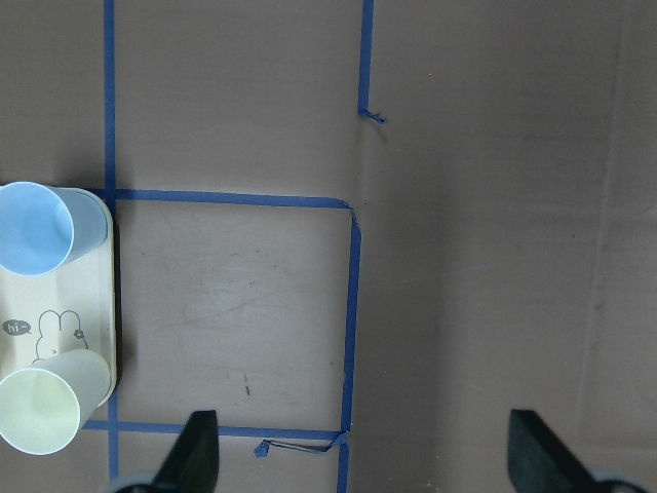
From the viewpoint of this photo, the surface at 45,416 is 0.446 m away.
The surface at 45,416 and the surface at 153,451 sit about 0.110 m from each other.
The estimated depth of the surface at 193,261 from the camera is 0.468 m.
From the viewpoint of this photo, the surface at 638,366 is 0.479 m away.
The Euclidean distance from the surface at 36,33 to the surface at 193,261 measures 0.256 m.
